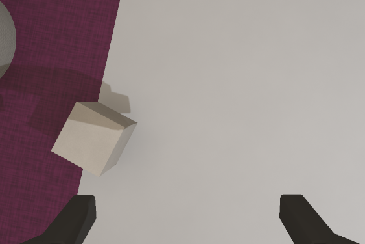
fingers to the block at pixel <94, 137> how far ~10 cm
